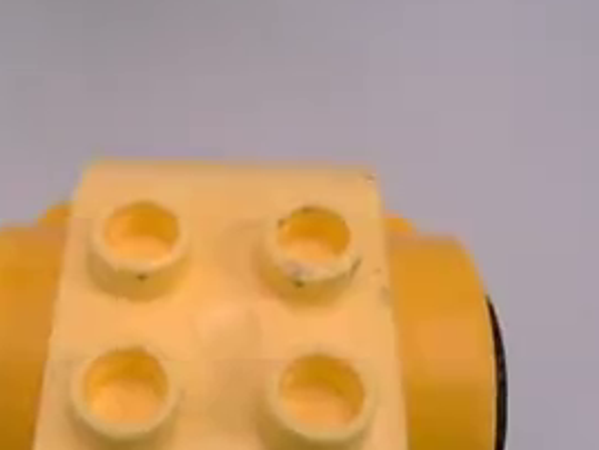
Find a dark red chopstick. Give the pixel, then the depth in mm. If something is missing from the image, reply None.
None
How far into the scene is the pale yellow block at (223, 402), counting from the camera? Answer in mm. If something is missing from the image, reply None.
77 millimeters
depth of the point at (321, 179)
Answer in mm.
93 millimeters
